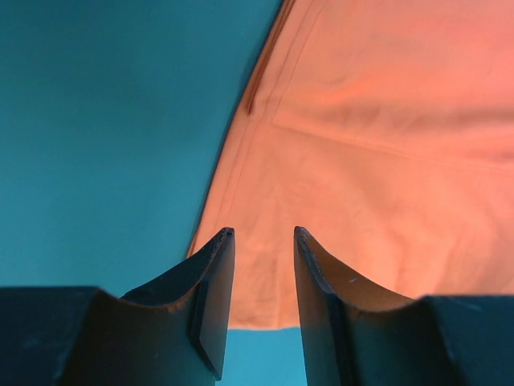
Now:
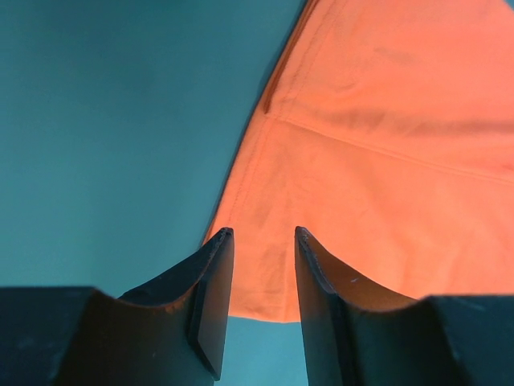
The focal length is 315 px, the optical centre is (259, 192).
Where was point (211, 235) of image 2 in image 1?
[195, 247]
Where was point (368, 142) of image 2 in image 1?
[362, 139]
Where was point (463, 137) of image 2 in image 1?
[463, 129]
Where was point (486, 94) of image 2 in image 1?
[488, 81]
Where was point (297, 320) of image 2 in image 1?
[293, 324]
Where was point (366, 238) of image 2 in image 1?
[361, 238]
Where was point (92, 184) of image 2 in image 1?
[56, 203]
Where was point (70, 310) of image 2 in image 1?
on the gripper
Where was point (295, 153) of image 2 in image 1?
[284, 155]
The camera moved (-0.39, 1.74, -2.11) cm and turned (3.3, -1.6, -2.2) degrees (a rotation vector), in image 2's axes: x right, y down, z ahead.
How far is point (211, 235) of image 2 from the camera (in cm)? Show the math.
In image 1: (195, 247)
Lens distortion: small
Without the rotation = (195, 247) rotated by (-3.3, 1.6, 2.2) degrees = (201, 263)
Shift in y = 263 − 235 = 28 px
Pixels from centre = 263 − 192 = 71 px
Depth = (focal length × move down − pixels from centre × move ahead) / shift = (315 × 1.74 − 71 × (-2.11)) / 28 = (548.1 − (-149.81)) / 28 = 697.91 / 28 = 24.9 cm
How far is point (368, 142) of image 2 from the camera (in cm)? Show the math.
In image 1: (362, 139)
Lens distortion: small
Without the rotation = (362, 139) rotated by (-3.3, 1.6, 2.2) degrees = (373, 161)
Shift in y = 161 − 142 = 19 px
Pixels from centre = 161 − 192 = -31 px
Depth = (focal length × move down − pixels from centre × move ahead) / shift = (315 × 1.74 − (-31) × (-2.11)) / 19 = (548.1 − 65.41) / 19 = 482.69 / 19 = 25.4 cm
